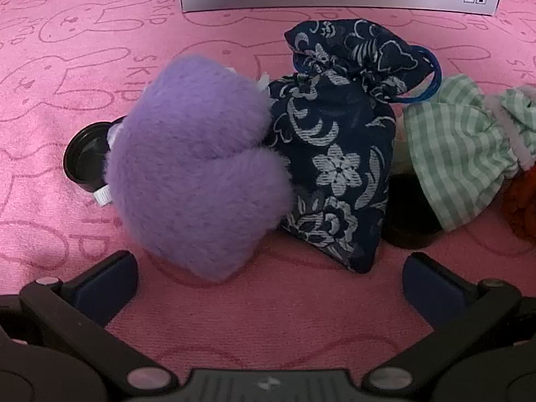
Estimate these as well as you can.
Operator: Measure the width of the purple plush heart from the image.
a. 0.7 centimetres b. 3.1 centimetres c. 6.7 centimetres d. 1.5 centimetres
Robot: c
Operator: dist the purple plush heart @ [196, 189] to the navy floral drawstring pouch @ [333, 122]?
a. 3.9 centimetres b. 2.8 centimetres c. 7.8 centimetres d. 5.5 centimetres
Robot: d
